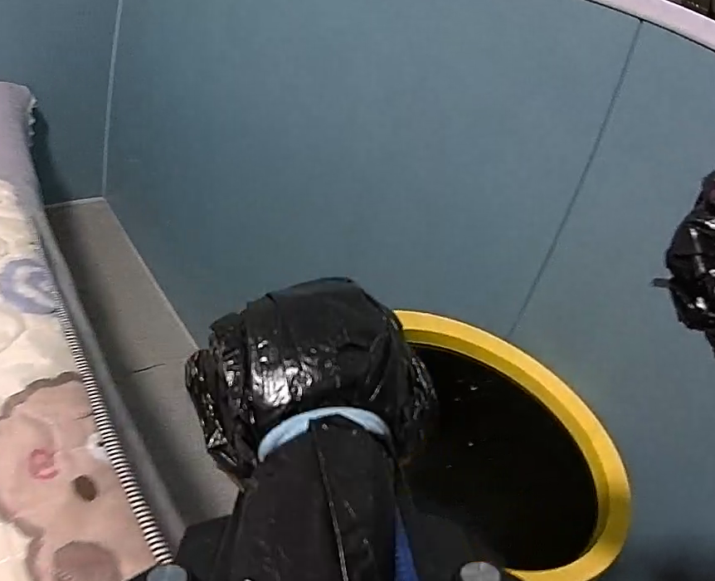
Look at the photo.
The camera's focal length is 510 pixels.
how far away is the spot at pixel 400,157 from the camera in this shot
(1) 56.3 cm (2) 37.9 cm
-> (1) 56.3 cm
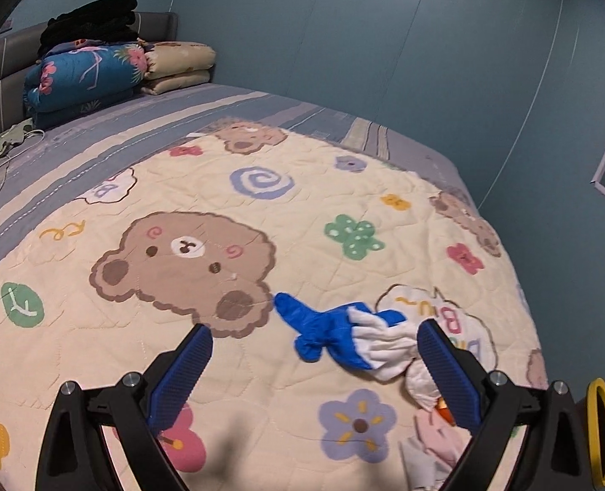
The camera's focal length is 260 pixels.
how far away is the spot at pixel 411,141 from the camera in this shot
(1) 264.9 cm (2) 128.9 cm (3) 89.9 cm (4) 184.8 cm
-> (2) 128.9 cm
